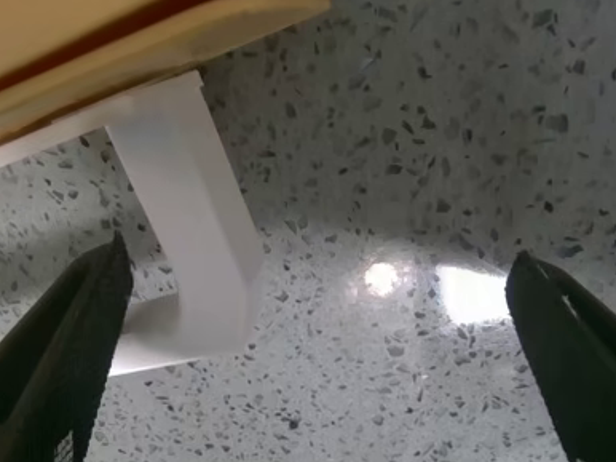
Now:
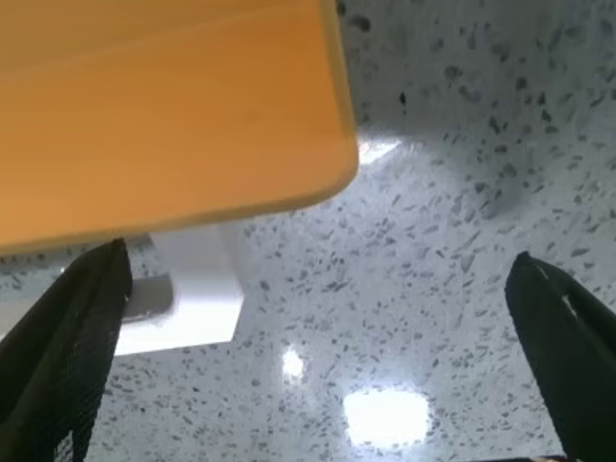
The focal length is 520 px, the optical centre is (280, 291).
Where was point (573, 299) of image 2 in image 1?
on the gripper
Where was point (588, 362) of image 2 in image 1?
on the gripper
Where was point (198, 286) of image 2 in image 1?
moved
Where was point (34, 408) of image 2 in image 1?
on the gripper
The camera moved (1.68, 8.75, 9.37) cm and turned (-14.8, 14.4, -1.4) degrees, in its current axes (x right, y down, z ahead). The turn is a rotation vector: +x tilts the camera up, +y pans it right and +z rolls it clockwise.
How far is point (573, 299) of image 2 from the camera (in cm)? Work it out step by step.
Same point in image 1: it moves with the camera, so can't triangulate
Depth ≈ 9.9 cm
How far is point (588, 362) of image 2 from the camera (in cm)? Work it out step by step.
Same point in image 1: it moves with the camera, so can't triangulate
Depth ≈ 9.0 cm
